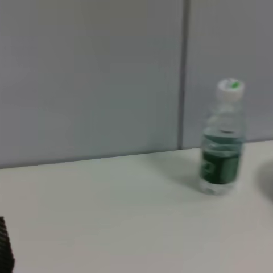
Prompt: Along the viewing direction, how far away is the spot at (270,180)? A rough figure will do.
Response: Its depth is about 52 cm.

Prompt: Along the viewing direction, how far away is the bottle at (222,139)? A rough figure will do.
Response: Its depth is about 46 cm.

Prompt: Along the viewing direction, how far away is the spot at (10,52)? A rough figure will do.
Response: Its depth is about 49 cm.

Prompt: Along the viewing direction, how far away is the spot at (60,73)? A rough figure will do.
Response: Its depth is about 53 cm.

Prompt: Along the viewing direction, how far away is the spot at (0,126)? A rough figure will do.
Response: Its depth is about 57 cm.

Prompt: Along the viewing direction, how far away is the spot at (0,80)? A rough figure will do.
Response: Its depth is about 51 cm.

